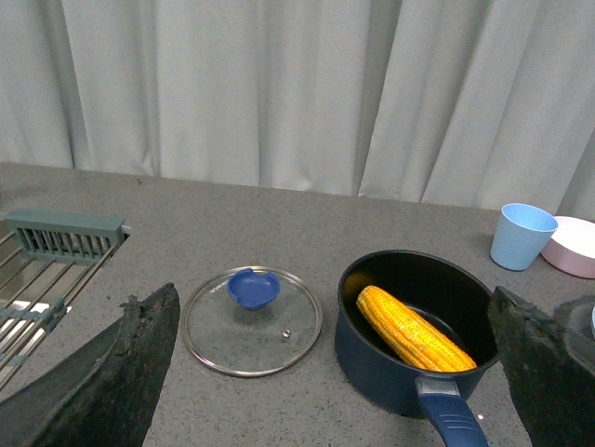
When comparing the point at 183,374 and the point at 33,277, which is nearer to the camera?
the point at 183,374

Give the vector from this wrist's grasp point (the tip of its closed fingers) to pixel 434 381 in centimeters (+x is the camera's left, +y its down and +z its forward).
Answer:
(-10.6, 11.0, 21.0)

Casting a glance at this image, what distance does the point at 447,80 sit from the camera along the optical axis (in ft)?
2.02

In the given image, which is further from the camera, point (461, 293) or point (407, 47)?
point (407, 47)

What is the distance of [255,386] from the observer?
0.38 m

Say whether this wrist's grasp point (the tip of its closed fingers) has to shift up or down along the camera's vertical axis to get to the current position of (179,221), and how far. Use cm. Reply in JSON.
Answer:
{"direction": "up", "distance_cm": 3.2}

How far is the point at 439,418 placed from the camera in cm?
27.8

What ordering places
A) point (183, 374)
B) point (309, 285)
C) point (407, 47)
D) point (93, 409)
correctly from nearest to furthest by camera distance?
1. point (93, 409)
2. point (183, 374)
3. point (309, 285)
4. point (407, 47)

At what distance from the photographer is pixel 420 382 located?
314 mm

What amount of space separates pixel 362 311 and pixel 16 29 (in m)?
0.72

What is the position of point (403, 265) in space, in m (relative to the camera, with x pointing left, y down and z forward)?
(-0.128, 0.044, 0.448)

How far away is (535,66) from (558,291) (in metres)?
0.35

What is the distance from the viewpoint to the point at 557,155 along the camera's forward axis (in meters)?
0.66

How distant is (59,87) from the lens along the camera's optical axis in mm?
691

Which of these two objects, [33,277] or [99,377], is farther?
[33,277]

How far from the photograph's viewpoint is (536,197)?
710 millimetres

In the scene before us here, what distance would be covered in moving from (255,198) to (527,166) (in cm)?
50.5

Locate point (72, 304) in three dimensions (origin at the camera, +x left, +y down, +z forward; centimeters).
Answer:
(28.2, 9.4, 46.4)

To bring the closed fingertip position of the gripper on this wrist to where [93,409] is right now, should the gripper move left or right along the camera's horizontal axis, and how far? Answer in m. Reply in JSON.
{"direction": "left", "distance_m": 0.046}

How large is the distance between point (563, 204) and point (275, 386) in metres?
0.69

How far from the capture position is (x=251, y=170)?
72.5cm

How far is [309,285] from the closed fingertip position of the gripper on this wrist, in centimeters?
41.7

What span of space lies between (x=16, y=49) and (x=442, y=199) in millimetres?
812

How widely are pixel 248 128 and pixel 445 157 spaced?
36.1 cm

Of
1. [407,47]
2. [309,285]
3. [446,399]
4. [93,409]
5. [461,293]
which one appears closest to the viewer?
[93,409]

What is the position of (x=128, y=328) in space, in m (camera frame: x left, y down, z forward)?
(0.035, 0.021, 0.077)

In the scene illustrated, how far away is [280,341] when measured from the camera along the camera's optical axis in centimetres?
42.7
